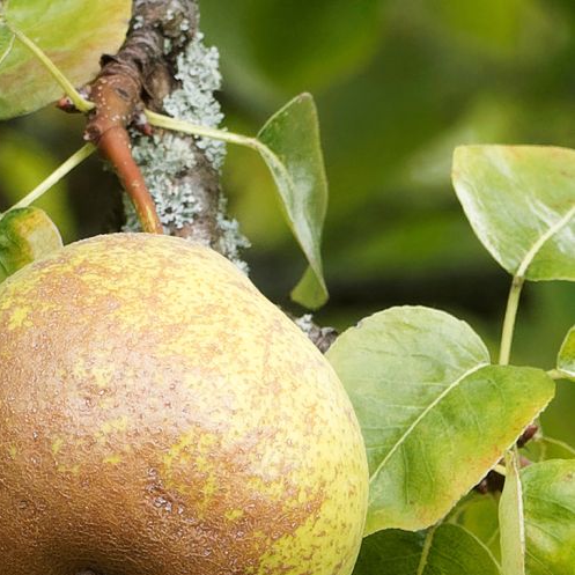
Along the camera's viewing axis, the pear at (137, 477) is 0.335 m out.
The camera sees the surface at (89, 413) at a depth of 0.336 m.
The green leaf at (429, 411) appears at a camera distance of 0.382 m.
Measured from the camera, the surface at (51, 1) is 0.418 m away.
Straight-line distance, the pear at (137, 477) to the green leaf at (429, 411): 0.070 m.
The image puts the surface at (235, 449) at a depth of 0.336 m.
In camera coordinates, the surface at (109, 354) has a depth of 0.338 m.
